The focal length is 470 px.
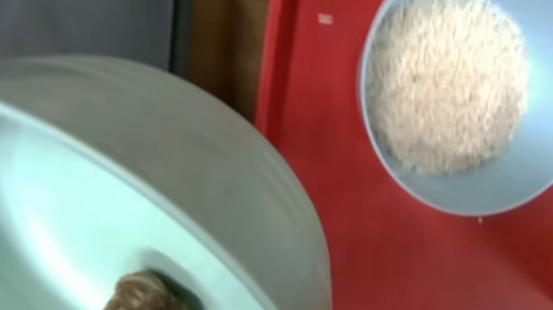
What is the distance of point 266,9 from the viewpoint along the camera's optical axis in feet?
0.755

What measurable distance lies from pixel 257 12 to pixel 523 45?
0.135 meters

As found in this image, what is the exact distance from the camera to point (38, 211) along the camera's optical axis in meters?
0.137

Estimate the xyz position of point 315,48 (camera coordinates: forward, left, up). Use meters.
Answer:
(0.232, -0.020, 0.052)

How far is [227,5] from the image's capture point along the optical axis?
0.747ft

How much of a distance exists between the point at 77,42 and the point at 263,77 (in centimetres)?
8.3

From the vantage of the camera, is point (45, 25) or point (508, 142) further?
point (508, 142)

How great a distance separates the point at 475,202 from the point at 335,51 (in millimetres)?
104

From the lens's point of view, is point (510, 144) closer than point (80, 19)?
No

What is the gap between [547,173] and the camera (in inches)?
8.79

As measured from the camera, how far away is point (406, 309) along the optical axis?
264 mm

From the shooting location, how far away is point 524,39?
0.745ft

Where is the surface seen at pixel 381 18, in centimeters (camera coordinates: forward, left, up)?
(22.8, -5.2, 6.7)

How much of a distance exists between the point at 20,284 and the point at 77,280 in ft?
0.048

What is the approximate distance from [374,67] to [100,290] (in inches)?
6.27

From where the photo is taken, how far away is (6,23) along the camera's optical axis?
216 mm

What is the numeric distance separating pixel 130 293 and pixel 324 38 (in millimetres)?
150

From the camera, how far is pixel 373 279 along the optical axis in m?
0.258

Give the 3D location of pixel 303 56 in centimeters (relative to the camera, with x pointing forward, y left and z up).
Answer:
(23.2, -1.4, 4.8)

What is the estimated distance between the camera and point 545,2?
20.6 cm

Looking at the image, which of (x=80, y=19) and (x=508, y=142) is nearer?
(x=80, y=19)
